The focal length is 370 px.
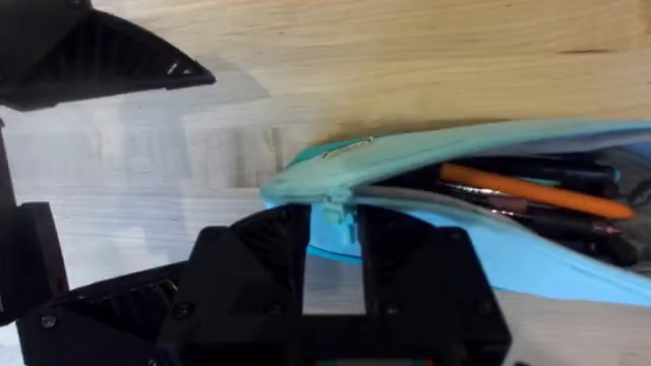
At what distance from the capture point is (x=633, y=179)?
8.23 inches

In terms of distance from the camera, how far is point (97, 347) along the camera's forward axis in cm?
15.7

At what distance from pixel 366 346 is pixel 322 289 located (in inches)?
7.46

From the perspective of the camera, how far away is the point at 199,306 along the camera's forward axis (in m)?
0.111

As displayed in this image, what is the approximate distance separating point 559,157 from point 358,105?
0.434ft

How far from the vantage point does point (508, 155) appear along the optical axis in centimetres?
22.2

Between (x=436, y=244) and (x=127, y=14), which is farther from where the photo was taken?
(x=127, y=14)

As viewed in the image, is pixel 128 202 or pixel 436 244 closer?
pixel 436 244

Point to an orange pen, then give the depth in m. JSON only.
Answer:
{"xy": [529, 193], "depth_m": 0.215}

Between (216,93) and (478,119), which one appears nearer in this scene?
(478,119)

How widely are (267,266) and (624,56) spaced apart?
0.872 ft

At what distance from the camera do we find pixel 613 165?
20.9 centimetres

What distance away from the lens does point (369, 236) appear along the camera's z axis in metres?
0.149

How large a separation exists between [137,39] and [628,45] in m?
0.294

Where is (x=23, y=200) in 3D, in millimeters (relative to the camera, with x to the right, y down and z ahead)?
(-265, 20, 322)

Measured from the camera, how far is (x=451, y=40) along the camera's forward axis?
26.0 centimetres

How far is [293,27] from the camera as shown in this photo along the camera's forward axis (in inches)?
11.00

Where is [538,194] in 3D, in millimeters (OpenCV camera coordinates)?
(120, 10, 214)
